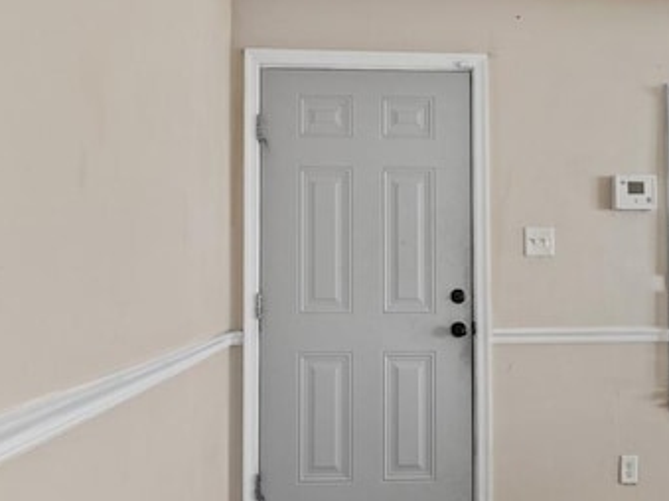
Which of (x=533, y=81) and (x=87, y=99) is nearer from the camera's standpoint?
(x=87, y=99)

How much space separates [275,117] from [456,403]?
143 cm

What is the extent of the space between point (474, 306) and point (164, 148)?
4.83 feet

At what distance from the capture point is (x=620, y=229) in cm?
253

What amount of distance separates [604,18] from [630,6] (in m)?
0.13

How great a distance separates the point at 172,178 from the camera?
5.35ft

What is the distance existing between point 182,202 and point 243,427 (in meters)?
1.12

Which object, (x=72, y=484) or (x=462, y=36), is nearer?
(x=72, y=484)

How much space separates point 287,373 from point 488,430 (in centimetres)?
89

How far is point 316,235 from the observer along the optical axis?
2515 millimetres

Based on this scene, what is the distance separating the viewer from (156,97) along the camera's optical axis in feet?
4.98

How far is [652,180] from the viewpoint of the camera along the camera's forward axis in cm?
252

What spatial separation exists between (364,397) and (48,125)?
1.81 metres

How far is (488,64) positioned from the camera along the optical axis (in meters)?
2.57

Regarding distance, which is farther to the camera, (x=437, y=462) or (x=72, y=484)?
(x=437, y=462)

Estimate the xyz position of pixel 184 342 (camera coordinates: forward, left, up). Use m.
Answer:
(1.73, 0.43, -0.27)

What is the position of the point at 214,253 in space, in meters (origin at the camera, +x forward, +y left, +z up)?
(2.17, 0.43, -0.02)

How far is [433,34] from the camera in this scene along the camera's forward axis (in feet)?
8.48

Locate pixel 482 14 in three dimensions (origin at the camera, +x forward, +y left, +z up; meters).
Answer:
(2.60, -0.64, 1.01)

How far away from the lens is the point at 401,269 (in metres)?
2.50

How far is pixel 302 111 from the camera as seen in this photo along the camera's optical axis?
8.39 feet
